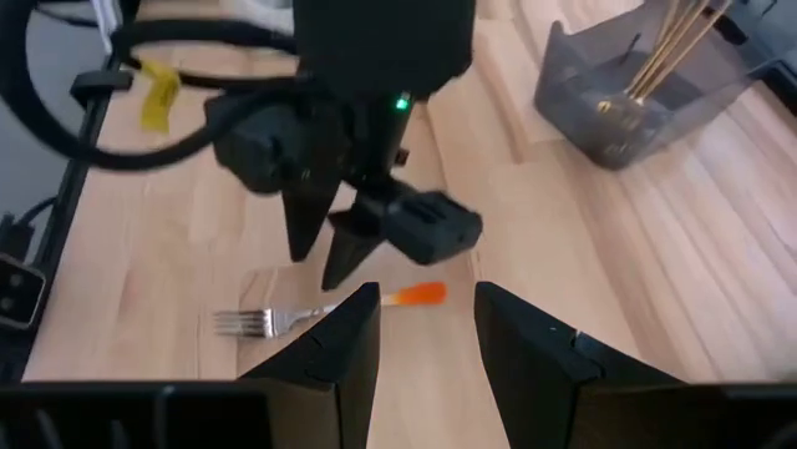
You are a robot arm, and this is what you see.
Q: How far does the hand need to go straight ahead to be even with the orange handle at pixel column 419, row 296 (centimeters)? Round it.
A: 18 cm
